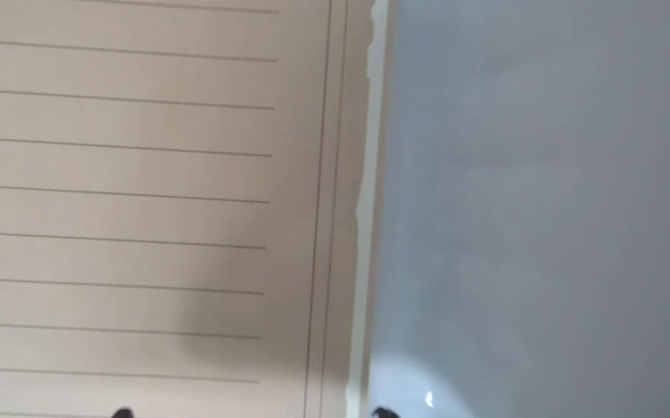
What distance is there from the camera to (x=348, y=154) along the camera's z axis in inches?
4.49

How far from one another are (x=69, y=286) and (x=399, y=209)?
9.2 cm

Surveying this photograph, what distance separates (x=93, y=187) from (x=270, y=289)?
5.5 cm

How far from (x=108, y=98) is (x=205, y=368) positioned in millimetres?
74

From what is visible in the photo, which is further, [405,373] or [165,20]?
[405,373]

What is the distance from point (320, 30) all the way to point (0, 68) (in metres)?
0.085

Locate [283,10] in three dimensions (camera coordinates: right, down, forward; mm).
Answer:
(-14, -49, 107)

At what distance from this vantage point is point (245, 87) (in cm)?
10.7

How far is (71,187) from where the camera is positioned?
0.100 meters

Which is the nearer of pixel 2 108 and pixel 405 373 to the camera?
pixel 2 108

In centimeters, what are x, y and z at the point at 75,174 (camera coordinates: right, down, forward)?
(-6.9, -0.9, 9.9)

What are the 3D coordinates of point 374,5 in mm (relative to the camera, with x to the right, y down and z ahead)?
(9, -50, 111)

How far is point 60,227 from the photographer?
0.328ft

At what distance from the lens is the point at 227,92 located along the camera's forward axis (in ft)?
0.347

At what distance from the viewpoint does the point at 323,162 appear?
4.45 inches

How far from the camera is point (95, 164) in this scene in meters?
0.100

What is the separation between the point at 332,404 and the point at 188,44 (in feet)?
0.329

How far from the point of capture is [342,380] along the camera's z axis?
0.394ft

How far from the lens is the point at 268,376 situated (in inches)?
4.58

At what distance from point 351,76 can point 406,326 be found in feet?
0.214
